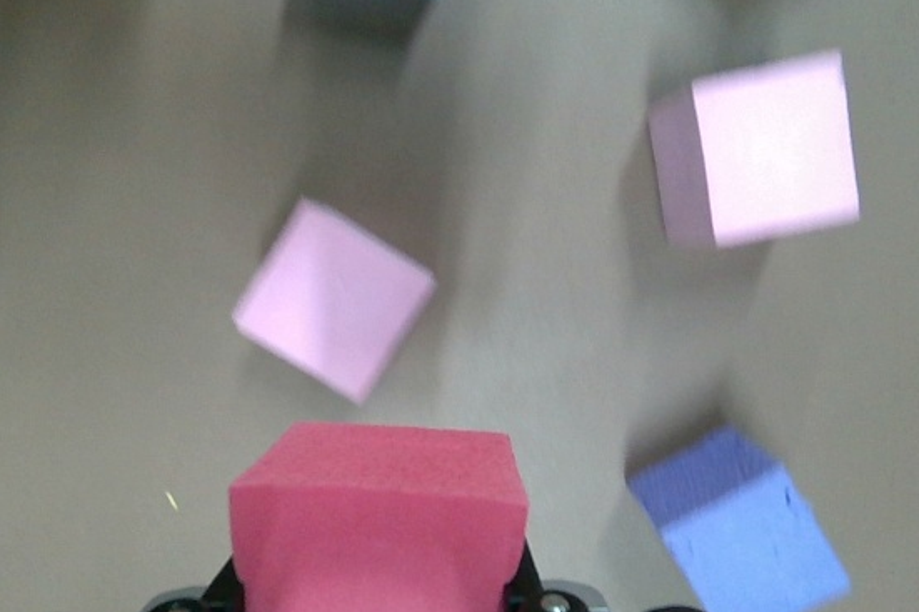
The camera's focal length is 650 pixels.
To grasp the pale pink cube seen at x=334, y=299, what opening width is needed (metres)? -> Approximately 0.065 meters
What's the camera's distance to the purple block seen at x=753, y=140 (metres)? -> Approximately 0.258 meters
